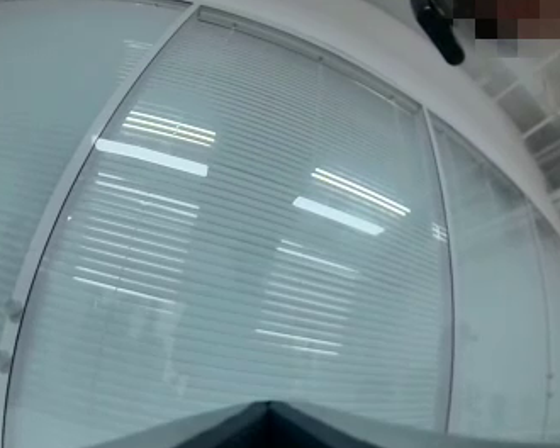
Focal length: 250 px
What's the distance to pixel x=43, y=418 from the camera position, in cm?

23.2

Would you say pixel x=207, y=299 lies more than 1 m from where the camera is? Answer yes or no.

No

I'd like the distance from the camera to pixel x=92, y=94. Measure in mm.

523

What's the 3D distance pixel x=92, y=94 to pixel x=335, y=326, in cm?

80.6

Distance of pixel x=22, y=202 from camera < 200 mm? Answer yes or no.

No

